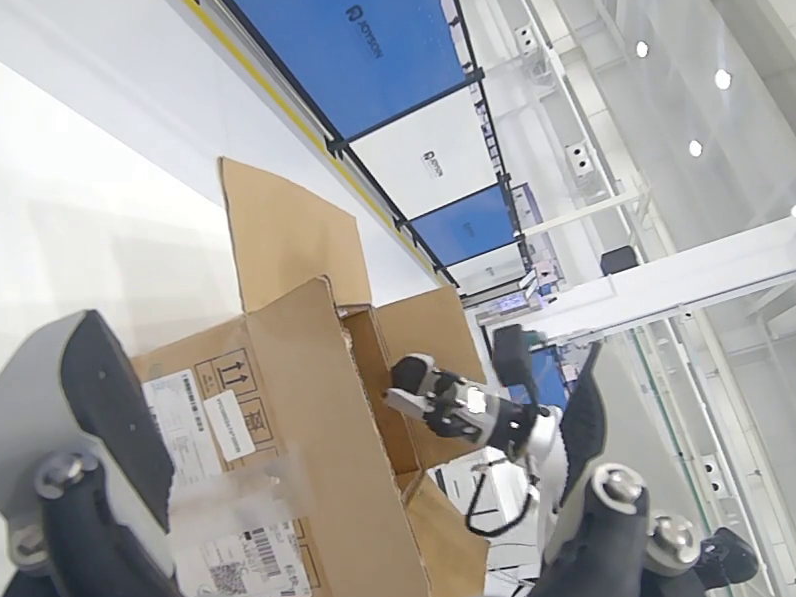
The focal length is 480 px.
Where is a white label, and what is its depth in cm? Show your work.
Position in the image: (231, 432)
Opposite edges: (218, 394), (240, 457)
Size in pixels = sqrt((240 - 218)^2 + (457 - 394)^2) = 67 px
Real size: about 4.6 cm
Depth = focal length * real size / size in pixels = 480 * 4.6 / 67 = 33.0 cm
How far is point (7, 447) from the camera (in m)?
0.080
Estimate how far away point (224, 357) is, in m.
0.330
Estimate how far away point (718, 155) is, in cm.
546.5
